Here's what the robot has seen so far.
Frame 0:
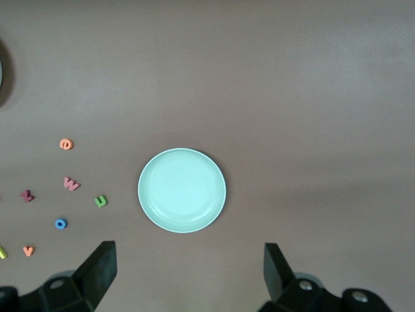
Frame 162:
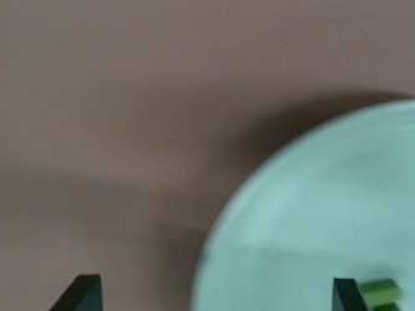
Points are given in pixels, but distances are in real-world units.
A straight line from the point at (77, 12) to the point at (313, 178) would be 0.126 m long.
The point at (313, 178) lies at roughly 0.221 m from the camera.
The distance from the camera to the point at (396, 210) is 0.230 m.
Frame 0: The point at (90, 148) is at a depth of 0.584 m.
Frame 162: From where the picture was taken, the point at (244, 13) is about 0.203 m away.
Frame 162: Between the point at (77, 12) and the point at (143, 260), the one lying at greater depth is the point at (143, 260).
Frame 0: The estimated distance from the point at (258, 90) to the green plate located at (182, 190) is 0.283 m.
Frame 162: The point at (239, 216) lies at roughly 0.215 m from the camera.
